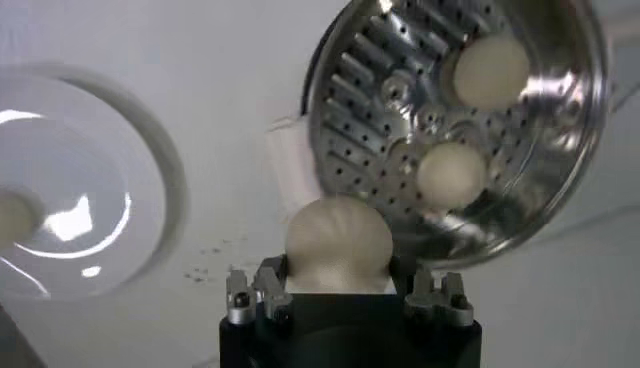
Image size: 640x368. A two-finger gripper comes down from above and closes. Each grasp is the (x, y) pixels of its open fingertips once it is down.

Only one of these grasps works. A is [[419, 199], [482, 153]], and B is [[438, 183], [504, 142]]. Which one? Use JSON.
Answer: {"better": "A", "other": "finger_hits_object"}

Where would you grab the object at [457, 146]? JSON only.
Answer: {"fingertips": [[420, 200], [478, 146]]}

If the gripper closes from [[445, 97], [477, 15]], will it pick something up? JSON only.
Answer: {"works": false, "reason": "slips"}

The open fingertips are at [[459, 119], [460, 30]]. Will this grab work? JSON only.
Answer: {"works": false, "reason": "slips"}

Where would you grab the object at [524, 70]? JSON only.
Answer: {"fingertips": [[483, 117], [489, 29]]}

